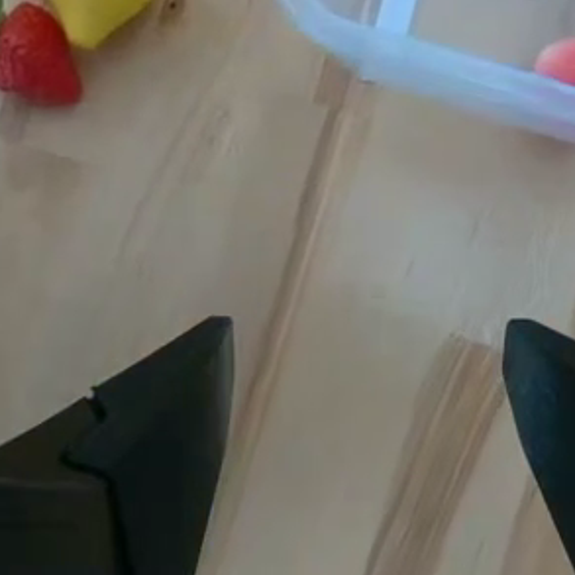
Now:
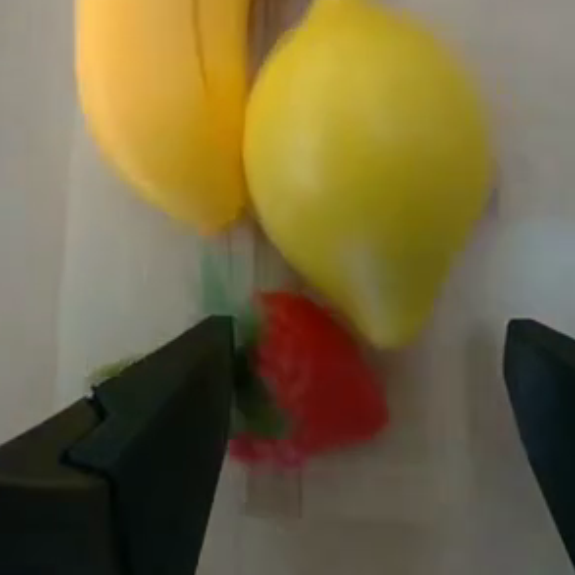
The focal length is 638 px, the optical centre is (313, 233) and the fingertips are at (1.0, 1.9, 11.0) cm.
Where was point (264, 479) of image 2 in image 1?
[7, 113]
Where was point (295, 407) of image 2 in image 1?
[16, 62]
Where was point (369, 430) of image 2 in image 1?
[71, 100]
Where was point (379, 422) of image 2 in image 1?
[77, 97]
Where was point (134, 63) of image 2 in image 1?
out of view
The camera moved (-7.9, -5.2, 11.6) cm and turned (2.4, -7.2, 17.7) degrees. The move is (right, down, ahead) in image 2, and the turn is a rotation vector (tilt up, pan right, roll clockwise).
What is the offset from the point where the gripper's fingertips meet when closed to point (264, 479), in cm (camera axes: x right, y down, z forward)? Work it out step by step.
In image 1: (7, 113)
Lens distortion: small
Without the rotation = (7, 113) rotated by (-2.4, 7.2, -17.7) degrees = (84, 227)
Shift in y = 227 - 479 = -252 px
Pixels from centre = 227 - 233 = -6 px
Depth = (focal length * move down - pixels from centre * move ahead) / shift = (638 * (-5.2) - (-6) * 11.6) / (-252) = (-3317.6 - (-69.6)) / (-252) = -3248 / (-252) = 12.9 cm
Right of the camera = (x - centre x) * depth / focal length = (264 - 313) * 12.9 / 638 = -1.0 cm
Down from the camera = (y - centre y) * depth / focal length = (479 - 233) * 12.9 / 638 = 5.0 cm
From the fingertips = (right, down, depth) - fingertips = (-1.0, 5.0, 12.9) - (1.0, 1.9, 11.0) = (-2.0, 3.1, 1.9) cm
If I closed now, would that point be between the fingertips? no
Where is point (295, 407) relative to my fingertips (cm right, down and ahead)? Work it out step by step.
In image 1: (16, 62)
Lens distortion: small
Without the rotation = (16, 62) rotated by (-2.4, 7.2, -17.7) degrees = (78, 178)
Shift in y = 178 - 407 = -229 px
Pixels from centre = 178 - 233 = -55 px
Depth = (focal length * move down - pixels from centre * move ahead) / shift = (638 * (-5.2) - (-55) * 11.6) / (-229) = (-3317.6 - (-638)) / (-229) = -2679.6 / (-229) = 11.7 cm
Right of the camera = (x - centre x) * depth / focal length = (295 - 313) * 11.7 / 638 = -0.3 cm
Down from the camera = (y - centre y) * depth / focal length = (407 - 233) * 11.7 / 638 = 3.2 cm
From the fingertips = (right, down, depth) - fingertips = (-0.3, 3.2, 11.7) - (1.0, 1.9, 11.0) = (-1.3, 1.3, 0.7) cm
If I closed now, would that point be between the fingertips? maybe
